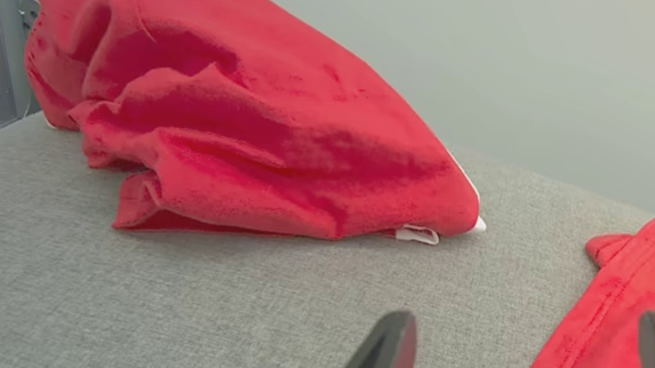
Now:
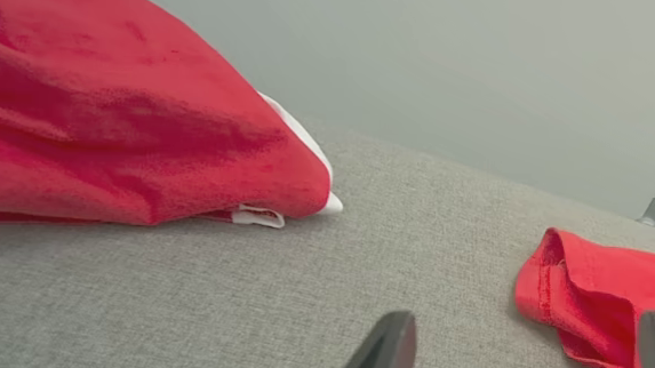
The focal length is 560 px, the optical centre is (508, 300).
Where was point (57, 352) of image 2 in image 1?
[276, 347]
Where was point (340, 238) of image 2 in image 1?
[483, 255]
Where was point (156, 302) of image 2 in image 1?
[345, 307]
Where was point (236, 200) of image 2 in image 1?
[404, 220]
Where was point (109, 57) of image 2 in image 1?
[315, 96]
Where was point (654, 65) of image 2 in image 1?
out of view
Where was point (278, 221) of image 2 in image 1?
[433, 238]
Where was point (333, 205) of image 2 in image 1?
[479, 226]
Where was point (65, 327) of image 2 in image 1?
[279, 326]
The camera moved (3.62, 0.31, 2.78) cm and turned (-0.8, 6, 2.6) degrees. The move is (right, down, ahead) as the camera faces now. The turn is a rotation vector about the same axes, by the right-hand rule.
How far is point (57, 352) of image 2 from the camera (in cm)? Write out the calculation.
In image 1: (276, 347)
Lens distortion: too large to triangulate
Estimated depth ≈ 18.0 cm
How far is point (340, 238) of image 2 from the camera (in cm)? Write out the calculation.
In image 1: (483, 255)
Lens distortion: small
With the camera's turn undone = (483, 255) rotated by (0.8, -6, -2.6) degrees = (421, 249)
Shift in x = 421 - 340 = 81 px
Pixels from centre = 421 - 508 = -87 px
Depth = (focal length · move right - pixels from centre · move ahead) / shift = (560 · 3.62 - (-87) · 2.78) / 81 = (2027.2 - (-241.86)) / 81 = 2269.06 / 81 = 28.0 cm
